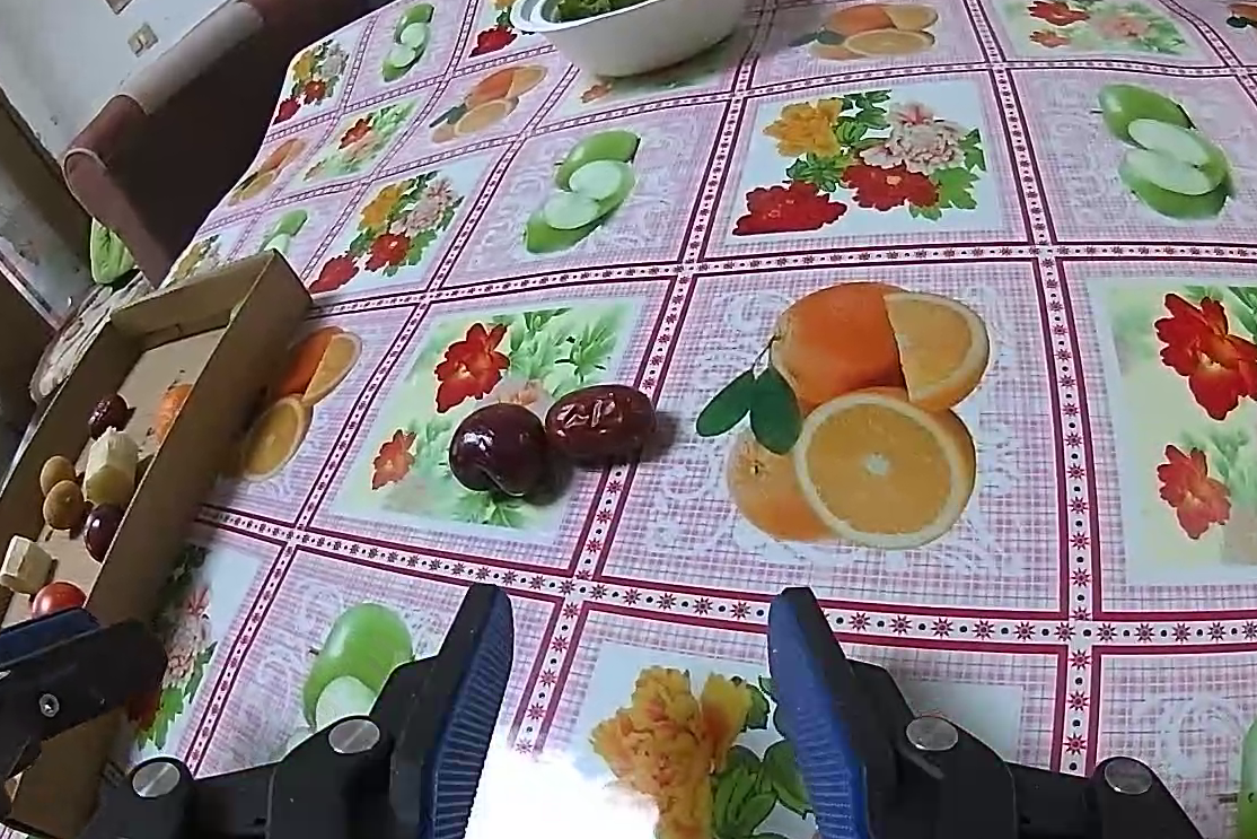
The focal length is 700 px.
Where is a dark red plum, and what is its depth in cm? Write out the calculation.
Position in the image: (500, 446)
Edges: (448, 451), (554, 451)
Apparent size = 554 - 448 = 106 px
True size ≈ 3.2 cm
Depth = focal length * true size / apparent size = 700 * 3.2 / 106 = 21.1 cm
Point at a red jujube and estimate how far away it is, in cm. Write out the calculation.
Position in the image: (601, 421)
Edges: (548, 437), (657, 416)
Apparent size = sqrt((657 - 548)^2 + (437 - 416)^2) = 111 px
True size ≈ 3.1 cm
Depth = focal length * true size / apparent size = 700 * 3.1 / 111 = 19.5 cm
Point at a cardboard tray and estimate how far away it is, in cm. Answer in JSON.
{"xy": [210, 404], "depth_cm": 27.0}
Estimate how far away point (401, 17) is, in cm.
51.8
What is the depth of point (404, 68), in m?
0.499
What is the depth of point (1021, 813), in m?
0.064
